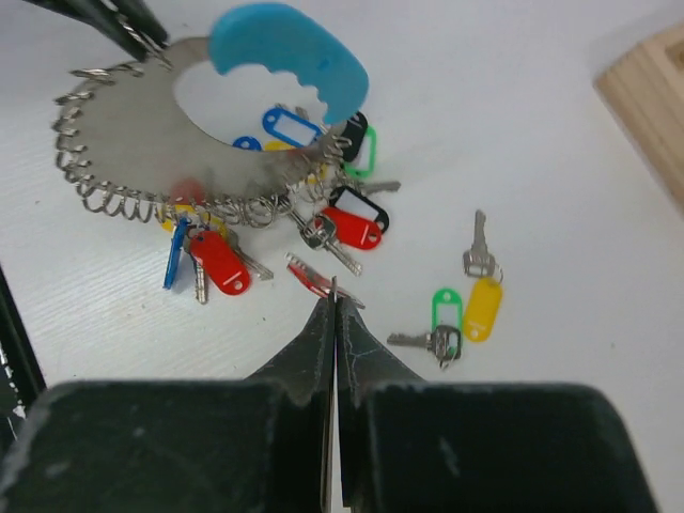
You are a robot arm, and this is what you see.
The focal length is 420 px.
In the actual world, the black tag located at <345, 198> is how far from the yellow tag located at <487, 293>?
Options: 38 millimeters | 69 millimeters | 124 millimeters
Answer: 124 millimeters
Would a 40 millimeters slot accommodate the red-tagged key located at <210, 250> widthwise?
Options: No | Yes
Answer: Yes
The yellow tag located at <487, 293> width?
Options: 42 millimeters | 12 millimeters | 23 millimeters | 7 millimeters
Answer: 23 millimeters
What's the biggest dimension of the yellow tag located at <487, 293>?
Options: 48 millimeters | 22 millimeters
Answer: 48 millimeters
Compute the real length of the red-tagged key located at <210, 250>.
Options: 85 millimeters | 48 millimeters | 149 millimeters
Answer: 48 millimeters
